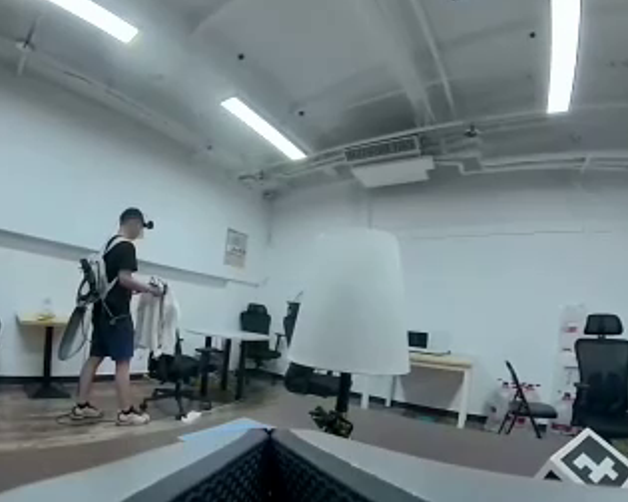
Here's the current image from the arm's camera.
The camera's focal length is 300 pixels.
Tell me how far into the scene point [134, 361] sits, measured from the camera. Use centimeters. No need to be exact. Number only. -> 317
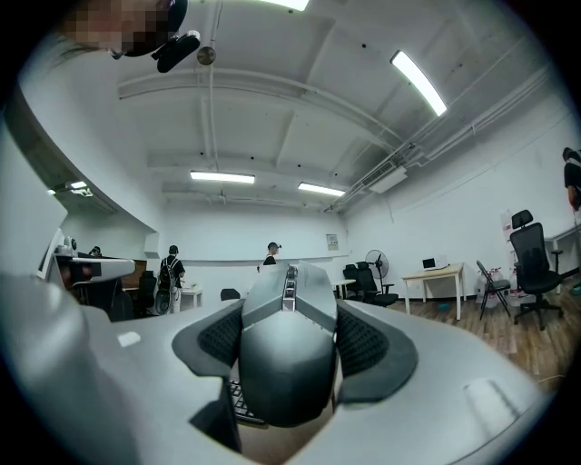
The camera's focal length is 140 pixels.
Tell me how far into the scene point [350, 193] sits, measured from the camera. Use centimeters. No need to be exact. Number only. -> 395
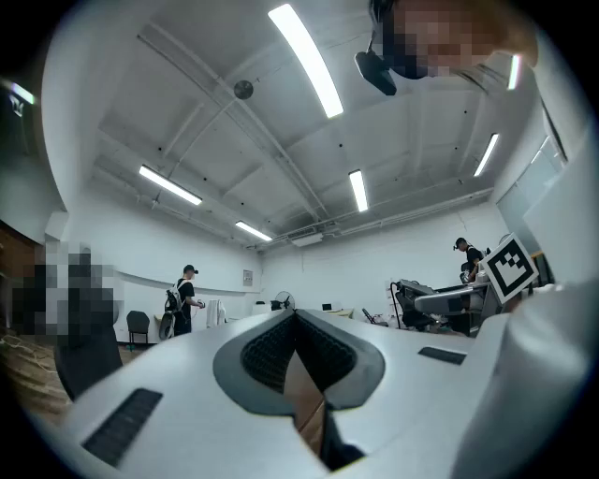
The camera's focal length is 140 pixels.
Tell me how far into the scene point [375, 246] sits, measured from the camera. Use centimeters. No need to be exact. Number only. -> 398
